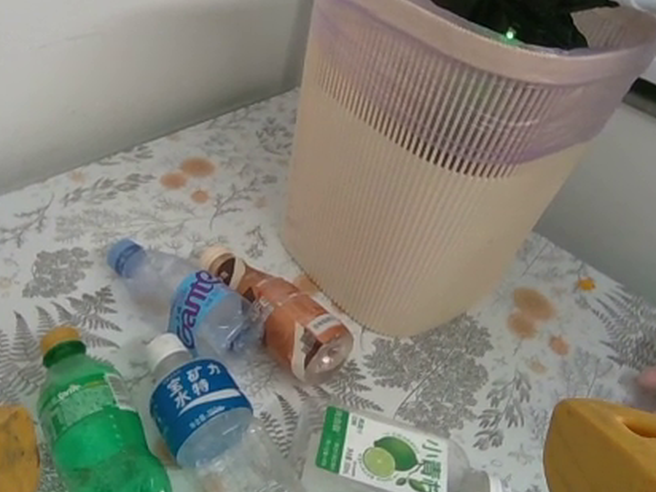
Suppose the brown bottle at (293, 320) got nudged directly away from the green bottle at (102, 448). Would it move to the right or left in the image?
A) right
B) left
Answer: A
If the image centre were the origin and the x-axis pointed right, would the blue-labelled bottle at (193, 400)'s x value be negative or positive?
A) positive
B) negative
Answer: B
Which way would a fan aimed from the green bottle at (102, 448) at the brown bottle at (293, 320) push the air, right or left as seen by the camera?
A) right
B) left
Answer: A
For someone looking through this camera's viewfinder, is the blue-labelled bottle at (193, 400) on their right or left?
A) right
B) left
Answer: B
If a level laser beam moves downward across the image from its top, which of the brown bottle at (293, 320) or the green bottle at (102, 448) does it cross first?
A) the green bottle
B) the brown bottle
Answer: B
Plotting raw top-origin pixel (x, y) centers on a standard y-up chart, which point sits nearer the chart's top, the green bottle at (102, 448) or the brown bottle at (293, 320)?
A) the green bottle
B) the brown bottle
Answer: A
